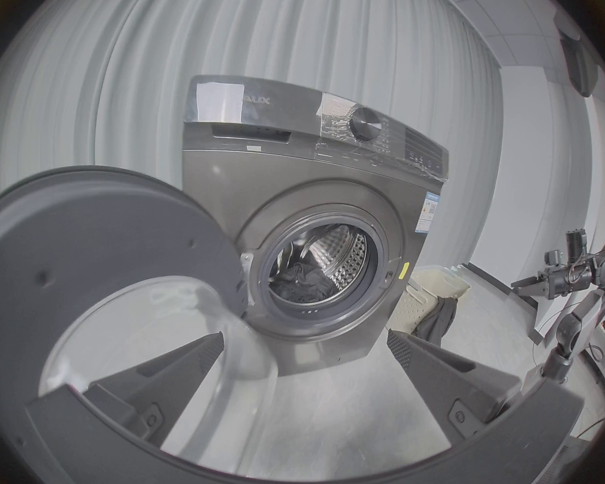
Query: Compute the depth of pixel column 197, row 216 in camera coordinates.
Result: Looks like 15.8 centimeters.
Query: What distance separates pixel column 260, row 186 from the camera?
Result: That's 27.4 centimeters.
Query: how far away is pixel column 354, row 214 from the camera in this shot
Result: It's 35.1 centimeters away.
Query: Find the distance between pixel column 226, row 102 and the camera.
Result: I'd estimate 20.1 centimeters.
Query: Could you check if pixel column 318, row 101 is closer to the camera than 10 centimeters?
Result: No
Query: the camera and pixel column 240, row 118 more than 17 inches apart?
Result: No
